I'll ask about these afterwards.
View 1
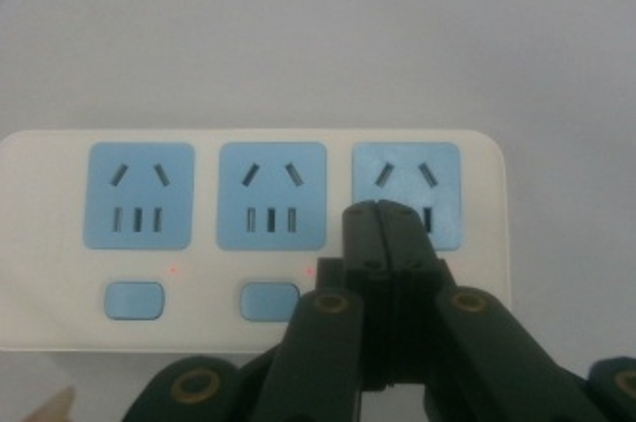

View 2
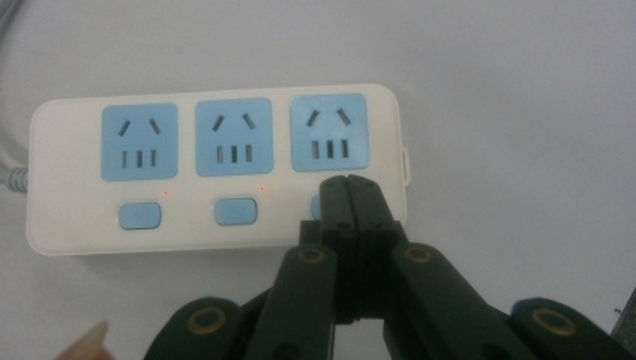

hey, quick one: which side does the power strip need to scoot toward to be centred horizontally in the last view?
right
